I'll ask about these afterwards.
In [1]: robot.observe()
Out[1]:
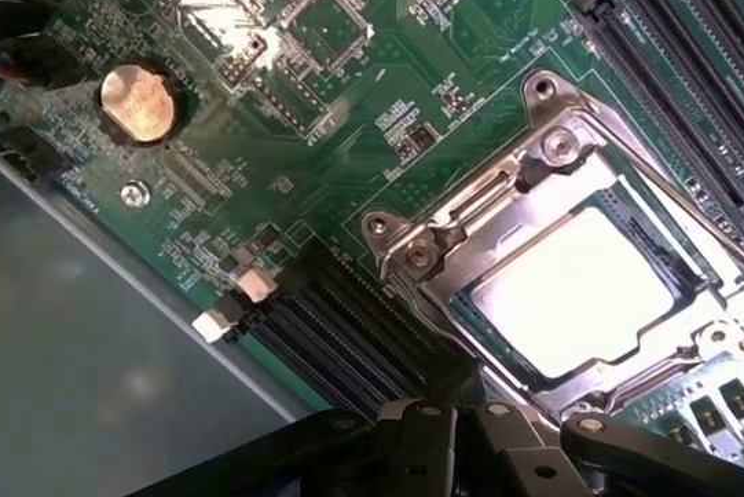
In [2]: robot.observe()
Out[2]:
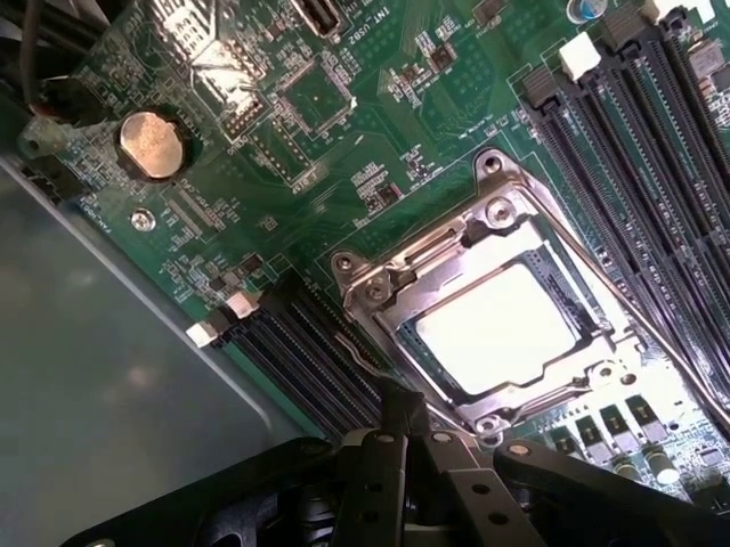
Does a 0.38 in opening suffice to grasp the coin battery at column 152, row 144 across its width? no
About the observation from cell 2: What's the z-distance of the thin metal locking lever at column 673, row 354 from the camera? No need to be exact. I'd say 6 in.
